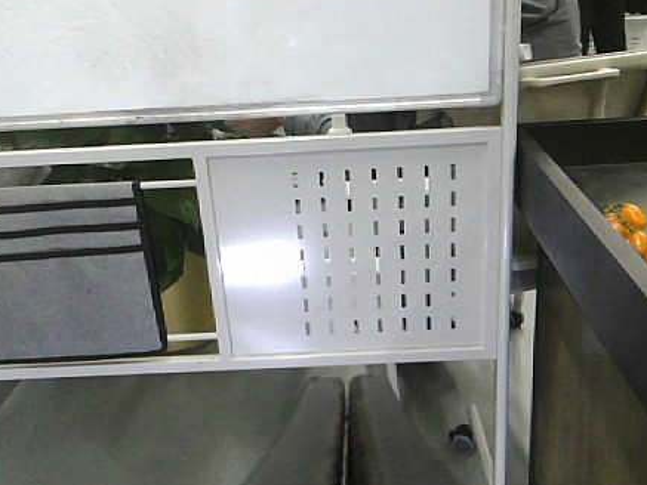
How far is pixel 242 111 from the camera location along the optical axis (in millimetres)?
1070

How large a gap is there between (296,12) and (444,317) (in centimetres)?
53.0

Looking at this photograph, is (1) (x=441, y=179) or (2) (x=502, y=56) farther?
(1) (x=441, y=179)

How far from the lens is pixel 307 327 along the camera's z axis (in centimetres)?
120.9

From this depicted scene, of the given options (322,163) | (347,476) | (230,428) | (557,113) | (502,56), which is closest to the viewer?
(347,476)

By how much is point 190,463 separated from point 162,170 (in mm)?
773

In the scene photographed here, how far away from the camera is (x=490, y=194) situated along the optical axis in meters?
1.106

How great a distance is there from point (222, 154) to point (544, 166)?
1.511ft

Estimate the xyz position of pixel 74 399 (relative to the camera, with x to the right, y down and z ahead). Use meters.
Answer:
(-0.642, 0.409, 1.913)

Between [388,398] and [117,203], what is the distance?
106.3 centimetres

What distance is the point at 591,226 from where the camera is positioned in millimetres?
765

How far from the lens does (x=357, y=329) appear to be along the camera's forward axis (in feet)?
3.957

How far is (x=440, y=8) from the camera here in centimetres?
101.0

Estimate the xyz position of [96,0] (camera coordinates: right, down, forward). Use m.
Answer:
(-0.311, -0.333, 1.022)

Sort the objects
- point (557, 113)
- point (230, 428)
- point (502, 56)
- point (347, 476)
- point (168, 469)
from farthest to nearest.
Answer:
point (230, 428) > point (168, 469) > point (557, 113) > point (502, 56) > point (347, 476)

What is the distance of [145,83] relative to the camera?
41.83 inches

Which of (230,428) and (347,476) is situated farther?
(230,428)

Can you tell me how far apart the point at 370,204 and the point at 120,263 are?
401mm

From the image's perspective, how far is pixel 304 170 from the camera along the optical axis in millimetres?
1105

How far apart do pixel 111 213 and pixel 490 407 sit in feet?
3.398

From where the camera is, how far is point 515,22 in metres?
0.997

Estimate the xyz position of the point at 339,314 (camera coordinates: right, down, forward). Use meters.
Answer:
(0.026, 0.119, 1.197)

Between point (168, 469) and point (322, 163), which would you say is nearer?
point (322, 163)
